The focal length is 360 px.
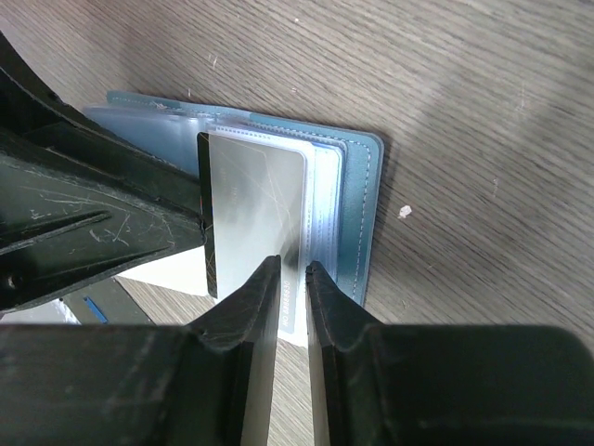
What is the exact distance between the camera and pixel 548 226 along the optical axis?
0.102 meters

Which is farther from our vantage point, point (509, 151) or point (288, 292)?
point (288, 292)

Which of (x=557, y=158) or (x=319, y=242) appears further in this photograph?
(x=319, y=242)

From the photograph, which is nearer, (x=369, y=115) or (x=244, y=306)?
(x=244, y=306)

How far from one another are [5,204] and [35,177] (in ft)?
0.052

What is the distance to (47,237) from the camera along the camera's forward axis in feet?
0.431

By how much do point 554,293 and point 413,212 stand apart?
47 mm

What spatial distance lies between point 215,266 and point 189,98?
0.081m

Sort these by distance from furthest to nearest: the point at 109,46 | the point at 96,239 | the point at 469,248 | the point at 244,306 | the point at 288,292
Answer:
the point at 109,46
the point at 288,292
the point at 96,239
the point at 469,248
the point at 244,306

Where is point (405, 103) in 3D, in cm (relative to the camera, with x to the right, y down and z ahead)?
(3.4, -3.8, 11.5)

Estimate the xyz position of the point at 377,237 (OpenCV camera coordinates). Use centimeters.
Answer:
(2.9, 0.5, 13.6)

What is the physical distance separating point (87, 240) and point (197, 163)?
56 millimetres

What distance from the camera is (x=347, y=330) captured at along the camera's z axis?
7.7cm

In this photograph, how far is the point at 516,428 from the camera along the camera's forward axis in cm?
2.9

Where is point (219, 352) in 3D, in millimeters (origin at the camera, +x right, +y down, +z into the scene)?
(-9, 16, 44)

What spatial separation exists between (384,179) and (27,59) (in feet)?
0.897

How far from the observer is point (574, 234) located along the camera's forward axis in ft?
0.326

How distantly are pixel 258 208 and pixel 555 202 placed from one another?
10.1 centimetres

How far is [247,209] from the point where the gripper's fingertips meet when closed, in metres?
0.030

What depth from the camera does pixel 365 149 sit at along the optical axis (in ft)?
0.395

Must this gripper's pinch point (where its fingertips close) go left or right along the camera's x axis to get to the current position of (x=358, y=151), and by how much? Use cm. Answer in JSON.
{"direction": "right", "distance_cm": 2.3}

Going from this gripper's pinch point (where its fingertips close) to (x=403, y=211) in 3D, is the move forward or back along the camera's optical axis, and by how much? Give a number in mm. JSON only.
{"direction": "back", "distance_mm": 23}

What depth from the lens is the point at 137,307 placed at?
0.273m

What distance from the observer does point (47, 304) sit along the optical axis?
0.390m

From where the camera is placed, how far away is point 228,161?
14.9 cm

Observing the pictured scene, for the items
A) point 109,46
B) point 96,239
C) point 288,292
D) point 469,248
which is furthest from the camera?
point 109,46

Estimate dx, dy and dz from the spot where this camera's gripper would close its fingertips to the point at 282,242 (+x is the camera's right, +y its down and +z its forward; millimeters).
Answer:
(-4, -10, 1)
